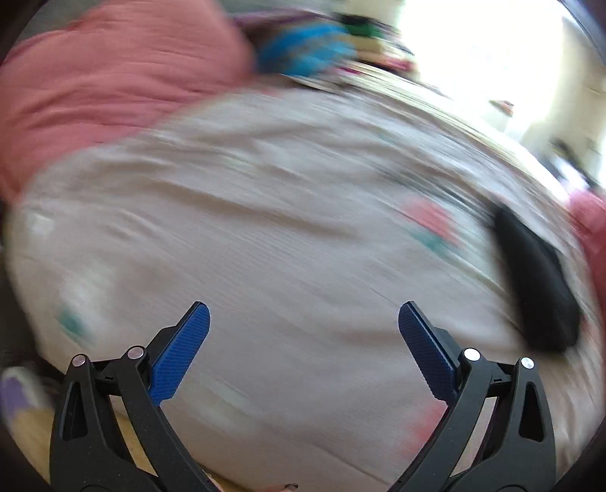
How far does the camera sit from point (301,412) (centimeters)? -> 11.2
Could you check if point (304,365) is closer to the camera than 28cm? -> Yes.
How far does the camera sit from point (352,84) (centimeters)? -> 55.5
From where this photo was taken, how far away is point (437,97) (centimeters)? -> 112.2
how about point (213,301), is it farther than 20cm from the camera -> No.
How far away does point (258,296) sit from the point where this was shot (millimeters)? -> 155
